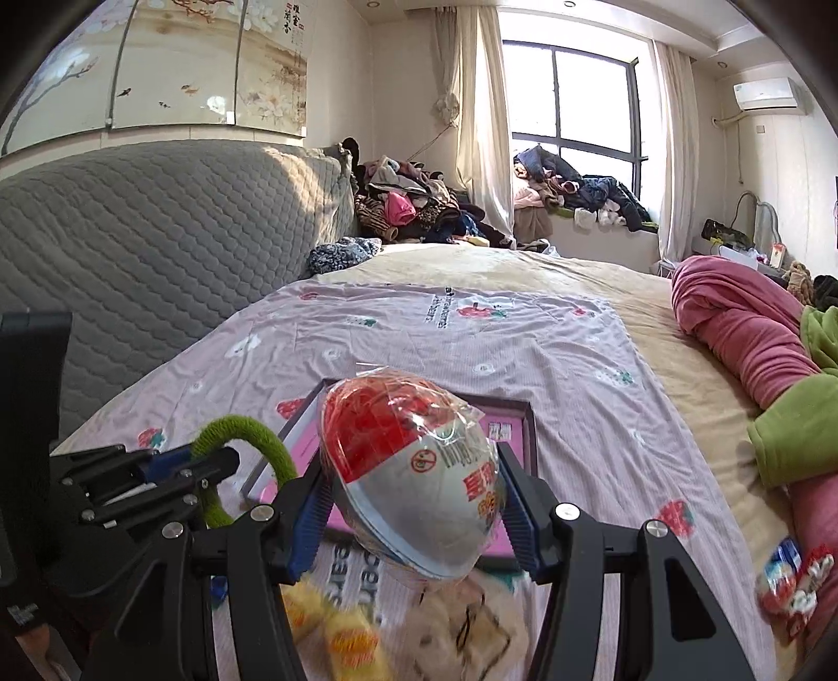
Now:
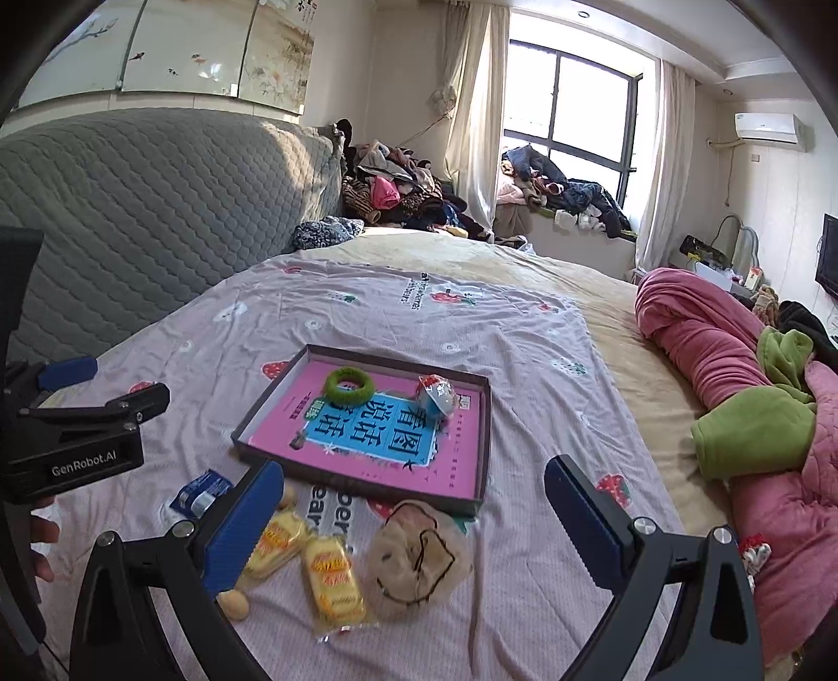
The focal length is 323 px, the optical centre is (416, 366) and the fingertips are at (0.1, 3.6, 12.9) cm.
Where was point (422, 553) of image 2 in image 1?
[467, 628]
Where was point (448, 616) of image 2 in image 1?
out of view
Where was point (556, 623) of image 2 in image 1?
out of view
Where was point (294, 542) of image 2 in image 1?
[311, 618]
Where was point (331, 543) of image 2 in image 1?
[354, 618]
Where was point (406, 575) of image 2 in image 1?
[449, 660]
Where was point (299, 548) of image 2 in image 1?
[317, 622]
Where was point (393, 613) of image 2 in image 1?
out of view
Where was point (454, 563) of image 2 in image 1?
[511, 646]
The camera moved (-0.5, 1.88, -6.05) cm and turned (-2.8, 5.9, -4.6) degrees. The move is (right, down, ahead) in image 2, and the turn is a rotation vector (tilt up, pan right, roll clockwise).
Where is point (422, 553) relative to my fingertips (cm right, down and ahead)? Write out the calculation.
Match in image 1: (467, 628)
Lens distortion: too large to triangulate
Estimated depth ≈ 23.6 cm
Right of the camera ≈ 0.5 cm
Down from the camera ≈ 15.6 cm
From the fingertips = (right, down, depth) - fingertips = (0.5, 15.6, 23.6) - (0.1, 3.6, 12.9) = (0.4, 12.0, 10.7) cm
If I closed now, would that point be between the fingertips? no
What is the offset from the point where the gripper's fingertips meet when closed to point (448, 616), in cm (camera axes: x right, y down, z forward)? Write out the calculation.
Match in image 1: out of view, so can't triangulate
Estimated depth ≈ 21.5 cm
Right of the camera ≈ 2.8 cm
Down from the camera ≈ 21.6 cm
From the fingertips = (right, down, depth) - fingertips = (2.8, 21.6, 21.5) - (0.1, 3.6, 12.9) = (2.7, 18.0, 8.6) cm
If I closed now, would that point be between the fingertips? no
